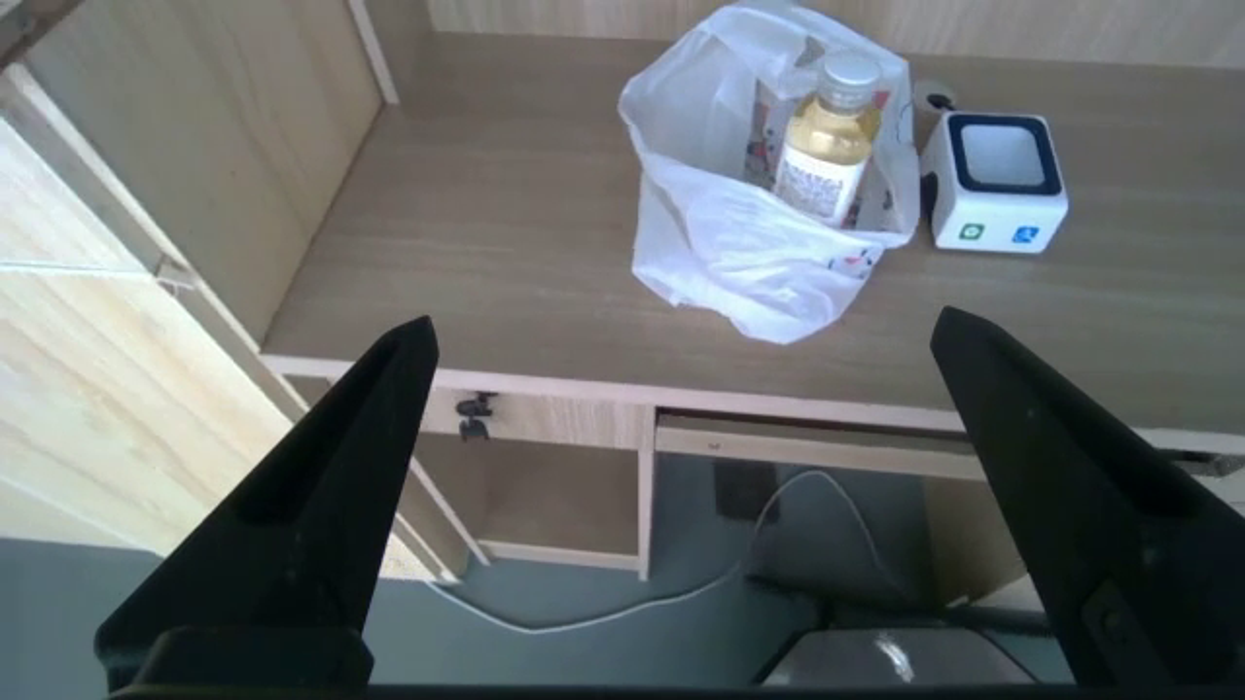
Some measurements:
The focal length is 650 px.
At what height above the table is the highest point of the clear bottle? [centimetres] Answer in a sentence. Measured up from the table, the highest point of the clear bottle is at 17.2 cm.
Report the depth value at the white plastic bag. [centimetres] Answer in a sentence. The white plastic bag appears at a camera distance of 47.0 cm.
